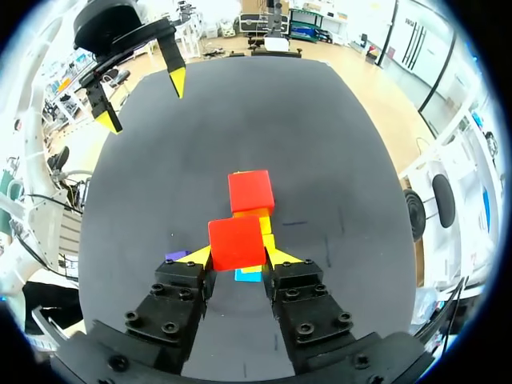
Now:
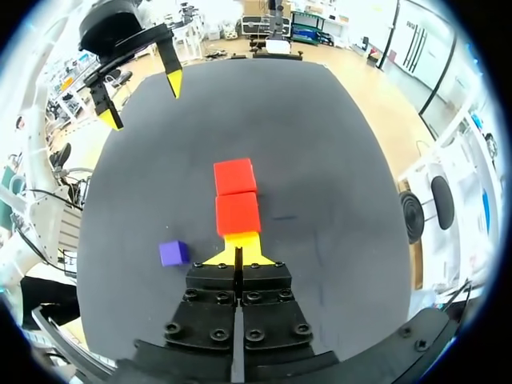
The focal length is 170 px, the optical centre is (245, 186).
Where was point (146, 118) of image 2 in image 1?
[146, 119]
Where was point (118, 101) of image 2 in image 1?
[116, 101]
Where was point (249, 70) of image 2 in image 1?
[251, 68]
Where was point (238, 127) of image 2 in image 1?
[243, 128]
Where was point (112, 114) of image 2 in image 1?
[110, 115]
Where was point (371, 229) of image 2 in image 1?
[378, 231]
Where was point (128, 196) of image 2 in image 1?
[129, 202]
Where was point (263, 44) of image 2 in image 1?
[262, 42]
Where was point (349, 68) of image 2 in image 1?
[348, 65]
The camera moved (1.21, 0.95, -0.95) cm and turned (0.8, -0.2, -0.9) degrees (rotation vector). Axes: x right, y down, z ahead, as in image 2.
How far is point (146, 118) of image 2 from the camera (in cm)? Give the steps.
Match in image 1: (146, 119)
Lens distortion: too large to triangulate
Estimated depth ≈ 34.3 cm
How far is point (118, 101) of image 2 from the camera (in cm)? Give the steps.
Match in image 1: (116, 101)
Lens distortion: too large to triangulate
Estimated depth ≈ 174.2 cm
